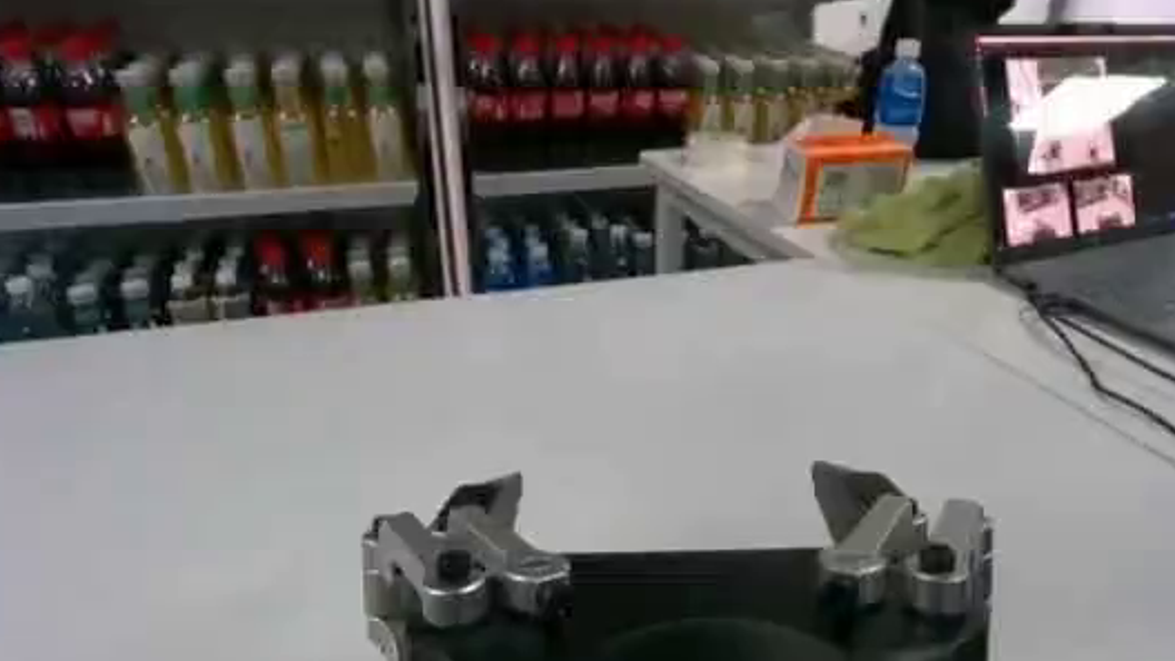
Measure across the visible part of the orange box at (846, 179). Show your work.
Real size ≈ 15.3 cm
Edges: (782, 179), (904, 179)
Size in pixels = 904 - 782 = 122 px
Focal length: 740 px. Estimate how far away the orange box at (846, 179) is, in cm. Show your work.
Distance from the camera = focal length × real size / size in pixels = 740 × 15.3 / 122 = 92.8 cm
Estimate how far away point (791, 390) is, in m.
0.523
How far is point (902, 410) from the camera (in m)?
0.500
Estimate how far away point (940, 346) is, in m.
0.596
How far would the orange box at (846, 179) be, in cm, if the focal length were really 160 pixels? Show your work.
Distance from the camera = focal length × real size / size in pixels = 160 × 15.3 / 122 = 20.1 cm
